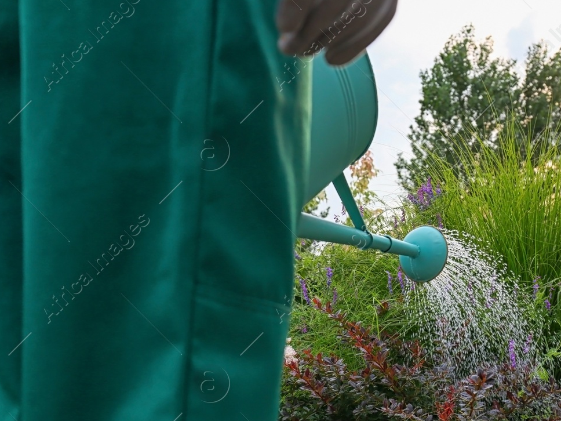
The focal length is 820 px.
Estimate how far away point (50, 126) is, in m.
1.144
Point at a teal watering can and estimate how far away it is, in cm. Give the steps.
Location: (348, 147)
Endpoints: (316, 57), (420, 282)
Span in the image = √((420 − 316)² + (282 − 57)²) = 248 px
Physical span ≈ 38.0 cm
Distance = focal length × physical span / span in the image = 820 × 38.0 / 248 = 125.6 cm
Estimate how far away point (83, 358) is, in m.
1.147
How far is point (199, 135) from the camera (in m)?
1.144
